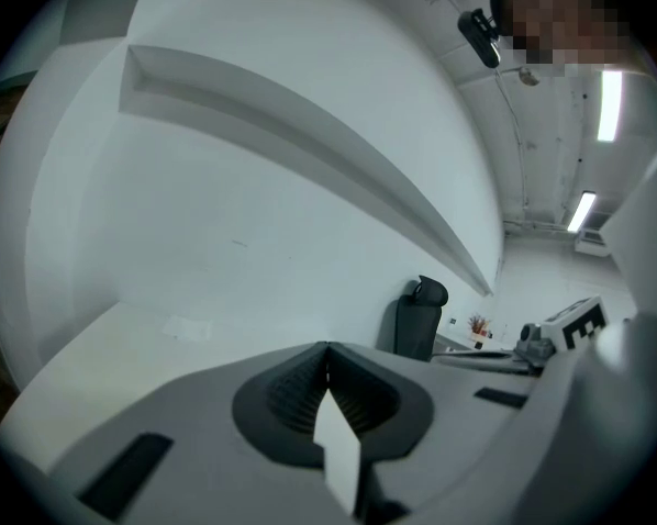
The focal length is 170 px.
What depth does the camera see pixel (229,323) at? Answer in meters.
0.473 m or so.
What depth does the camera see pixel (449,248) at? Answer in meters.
1.186 m or so.
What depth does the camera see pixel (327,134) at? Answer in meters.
0.462 m or so.
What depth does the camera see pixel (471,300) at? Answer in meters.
1.937 m or so.
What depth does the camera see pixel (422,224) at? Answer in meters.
0.905 m or so.
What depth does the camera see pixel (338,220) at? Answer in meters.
0.615 m or so.
